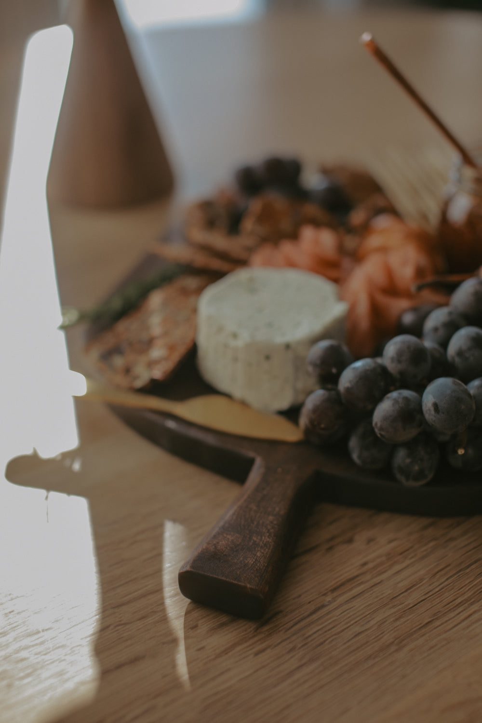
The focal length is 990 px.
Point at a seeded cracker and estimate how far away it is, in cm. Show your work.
Pixel: (151, 335)
Opposite edges: (106, 378), (210, 275)
Size in the image = √((210 − 106)² + (378 − 275)²) = 146 px
Physical size ≈ 8.7 cm
Depth = focal length × physical size / size in the image = 990 × 8.7 / 146 = 59.0 cm
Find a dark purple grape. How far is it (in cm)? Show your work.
Pixel: (363, 384)
Opposite edges: (346, 404), (381, 364)
Size in the image = √((381 − 346)² + (404 − 364)²) = 53 px
Physical size ≈ 2.5 cm
Depth = focal length × physical size / size in the image = 990 × 2.5 / 53 = 46.7 cm
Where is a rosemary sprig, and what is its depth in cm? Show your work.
Pixel: (121, 299)
Opposite edges: (59, 328), (184, 268)
Size in the image = √((184 − 59)² + (328 − 268)²) = 139 px
Physical size ≈ 8.7 cm
Depth = focal length × physical size / size in the image = 990 × 8.7 / 139 = 62.0 cm
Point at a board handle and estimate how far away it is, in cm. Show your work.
Pixel: (252, 538)
Opposite edges: (210, 606), (305, 445)
Size in the image = √((305 − 210)² + (606 − 445)²) = 187 px
Physical size ≈ 8.5 cm
Depth = focal length × physical size / size in the image = 990 × 8.5 / 187 = 45.0 cm
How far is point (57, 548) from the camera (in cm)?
47.0
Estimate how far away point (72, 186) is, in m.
0.780
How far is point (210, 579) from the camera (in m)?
0.431
